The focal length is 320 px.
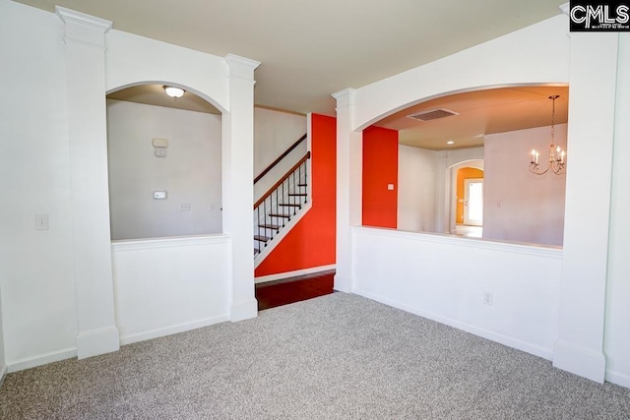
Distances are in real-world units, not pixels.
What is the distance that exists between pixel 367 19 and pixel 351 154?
1.97 meters

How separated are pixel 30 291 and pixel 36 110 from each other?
1.39 m

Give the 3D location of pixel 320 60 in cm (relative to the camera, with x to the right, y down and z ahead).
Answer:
(6, -154, 331)

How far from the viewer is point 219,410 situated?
1959 millimetres

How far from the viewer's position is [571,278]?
2.41 m

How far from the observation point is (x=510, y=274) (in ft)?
9.26

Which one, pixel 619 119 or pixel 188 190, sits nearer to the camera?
pixel 619 119

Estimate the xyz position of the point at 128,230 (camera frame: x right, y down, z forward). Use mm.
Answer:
(-2704, 300, 4668)

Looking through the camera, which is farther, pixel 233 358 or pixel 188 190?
pixel 188 190

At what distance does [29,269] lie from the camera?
247cm

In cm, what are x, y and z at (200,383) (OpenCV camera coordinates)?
(-80, 121, 225)

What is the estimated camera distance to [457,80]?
10.3 ft

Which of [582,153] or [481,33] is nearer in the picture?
[582,153]

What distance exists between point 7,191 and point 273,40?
2408mm

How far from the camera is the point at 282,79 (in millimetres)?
3846

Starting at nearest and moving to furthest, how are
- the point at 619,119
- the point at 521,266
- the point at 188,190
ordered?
the point at 619,119
the point at 521,266
the point at 188,190

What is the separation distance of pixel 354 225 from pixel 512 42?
260 cm

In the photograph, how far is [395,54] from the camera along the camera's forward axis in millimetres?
3186

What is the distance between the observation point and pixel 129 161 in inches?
182

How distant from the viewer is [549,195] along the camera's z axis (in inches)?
231

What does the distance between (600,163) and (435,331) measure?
1.91 m

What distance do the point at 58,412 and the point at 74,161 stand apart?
1.77m

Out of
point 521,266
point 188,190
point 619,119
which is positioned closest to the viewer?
point 619,119
